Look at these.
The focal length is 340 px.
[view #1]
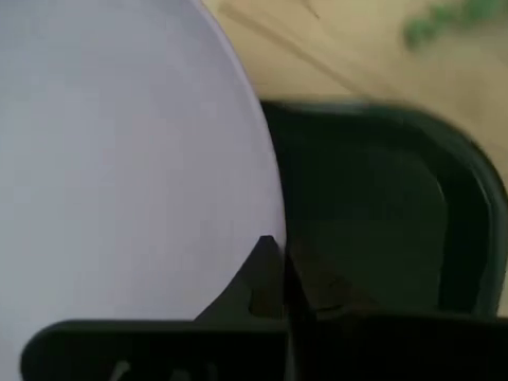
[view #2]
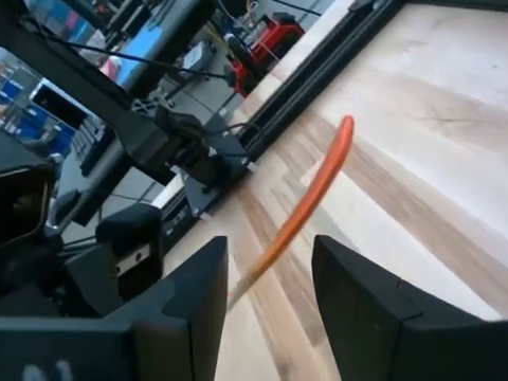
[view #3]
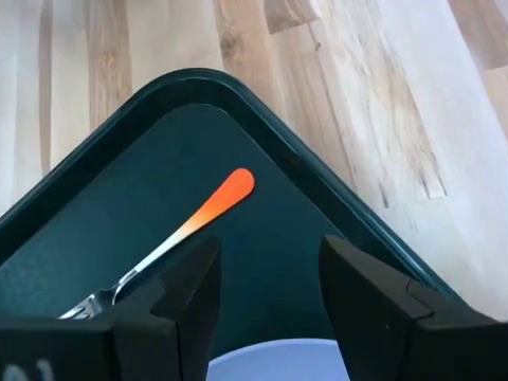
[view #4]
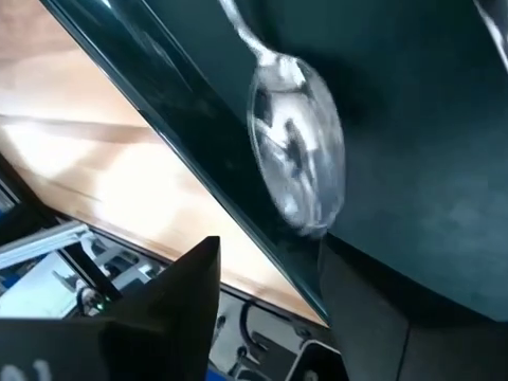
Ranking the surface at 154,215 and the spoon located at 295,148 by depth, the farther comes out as the surface at 154,215.
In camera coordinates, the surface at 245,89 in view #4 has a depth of 130mm.
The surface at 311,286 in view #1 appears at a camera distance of 71mm.
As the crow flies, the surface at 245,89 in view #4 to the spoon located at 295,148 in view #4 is 41mm.
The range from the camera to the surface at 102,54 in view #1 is 161mm.
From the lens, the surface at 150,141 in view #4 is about 194mm away.
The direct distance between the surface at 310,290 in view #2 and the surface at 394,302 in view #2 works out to 298mm.
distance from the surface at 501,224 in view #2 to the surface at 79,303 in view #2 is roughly 293mm
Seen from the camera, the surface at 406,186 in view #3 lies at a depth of 238mm.
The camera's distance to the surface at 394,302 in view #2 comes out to 65mm.
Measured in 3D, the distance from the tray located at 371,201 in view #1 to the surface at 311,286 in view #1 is 142mm.
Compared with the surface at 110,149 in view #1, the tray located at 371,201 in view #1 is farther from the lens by 29mm.
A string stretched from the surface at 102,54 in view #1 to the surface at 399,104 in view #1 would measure 161mm.
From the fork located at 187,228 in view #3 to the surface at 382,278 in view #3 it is 204mm.
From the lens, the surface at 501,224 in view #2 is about 266mm away.
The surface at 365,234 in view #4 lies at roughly 147mm from the camera.
